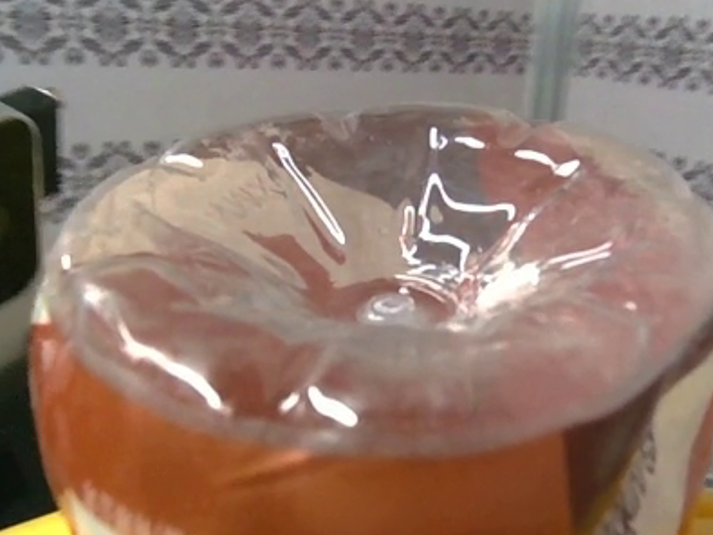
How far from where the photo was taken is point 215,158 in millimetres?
104

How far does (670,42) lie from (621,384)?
729 mm

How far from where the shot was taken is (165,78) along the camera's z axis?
63.3cm

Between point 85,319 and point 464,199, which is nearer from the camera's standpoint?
point 85,319

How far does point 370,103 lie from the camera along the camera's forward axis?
2.407ft

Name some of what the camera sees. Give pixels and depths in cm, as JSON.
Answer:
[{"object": "bottle", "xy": [374, 398], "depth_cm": 5.5}]

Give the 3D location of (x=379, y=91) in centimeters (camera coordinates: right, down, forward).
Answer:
(2.5, -18.3, 73.3)

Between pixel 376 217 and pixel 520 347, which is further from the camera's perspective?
pixel 376 217

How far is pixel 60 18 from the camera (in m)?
0.580

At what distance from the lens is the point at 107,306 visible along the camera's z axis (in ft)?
0.213

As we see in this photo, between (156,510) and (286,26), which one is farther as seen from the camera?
(286,26)

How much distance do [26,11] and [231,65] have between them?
0.559ft

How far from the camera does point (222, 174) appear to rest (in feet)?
0.335

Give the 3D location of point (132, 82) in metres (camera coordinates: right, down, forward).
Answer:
(-0.192, -0.160, 0.621)

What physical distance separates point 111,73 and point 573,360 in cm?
61.9

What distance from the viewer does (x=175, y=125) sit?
0.650 metres

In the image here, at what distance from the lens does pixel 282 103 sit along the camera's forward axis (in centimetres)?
68.9

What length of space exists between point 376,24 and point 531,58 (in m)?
0.208
